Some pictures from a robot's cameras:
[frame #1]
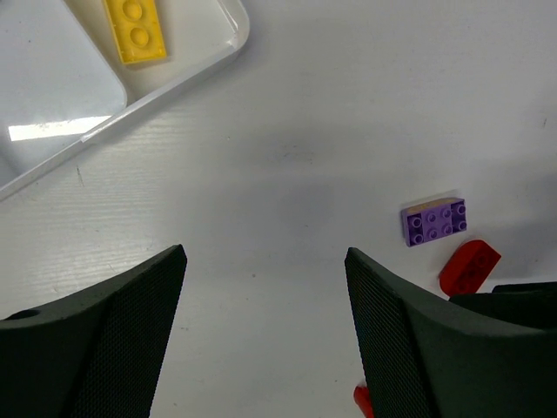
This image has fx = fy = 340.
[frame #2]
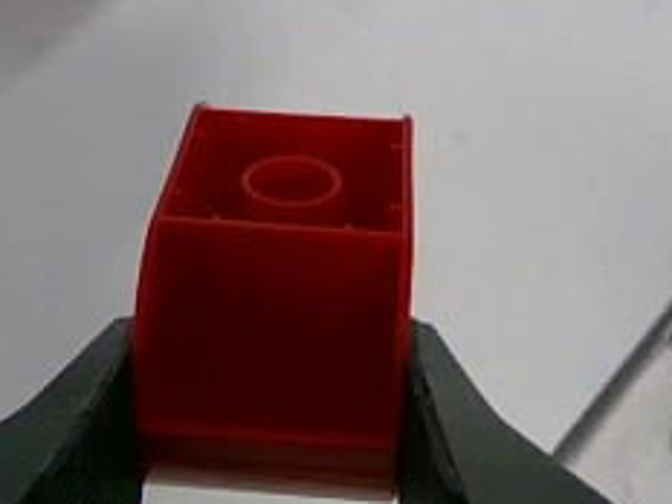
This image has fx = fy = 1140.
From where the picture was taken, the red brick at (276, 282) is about 126 millimetres away.
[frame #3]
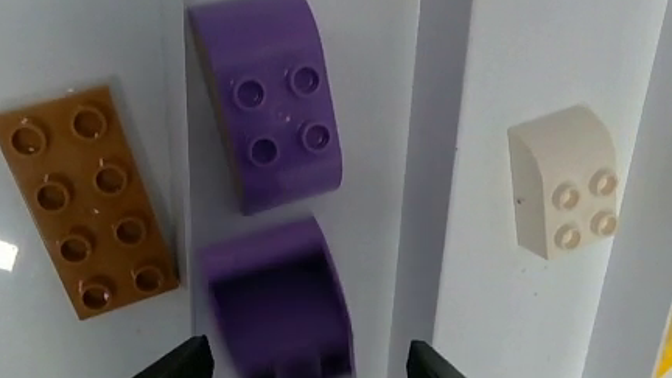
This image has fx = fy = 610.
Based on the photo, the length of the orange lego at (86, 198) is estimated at 62 millimetres.
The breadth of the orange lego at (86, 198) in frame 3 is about 31 millimetres.
